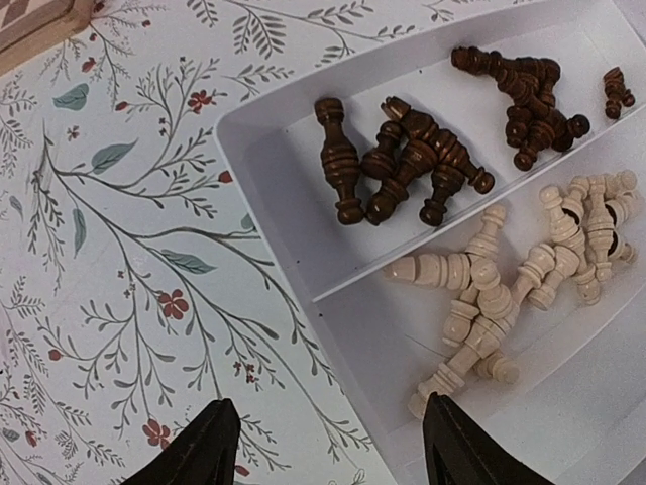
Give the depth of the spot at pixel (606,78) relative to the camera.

About 6.3in

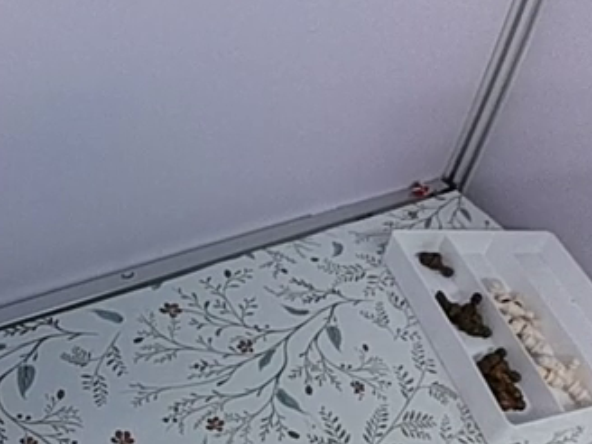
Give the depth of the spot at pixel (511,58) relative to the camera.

About 31.9in

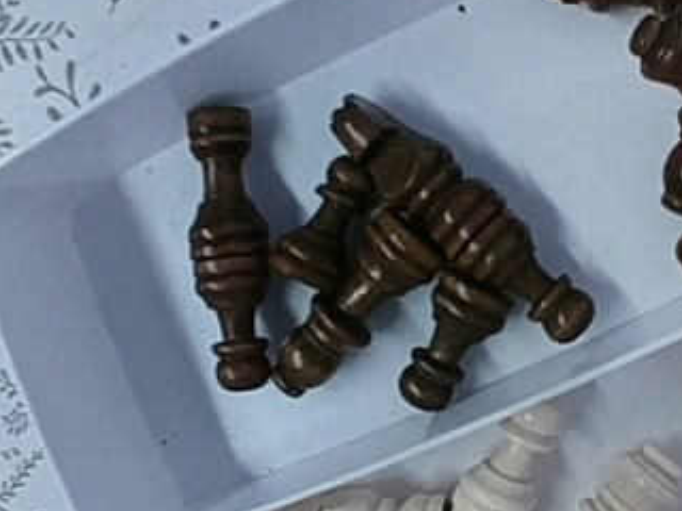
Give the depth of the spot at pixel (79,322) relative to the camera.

About 6.2in

